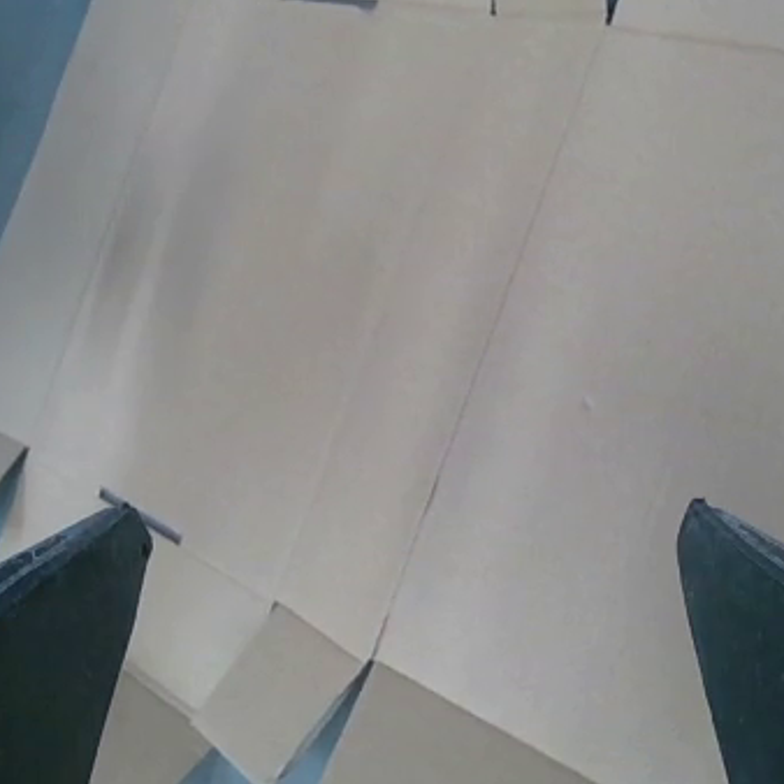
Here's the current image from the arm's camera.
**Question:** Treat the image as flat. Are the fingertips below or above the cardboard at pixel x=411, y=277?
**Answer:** below

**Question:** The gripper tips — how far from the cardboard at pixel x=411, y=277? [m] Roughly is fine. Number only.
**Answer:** 0.23

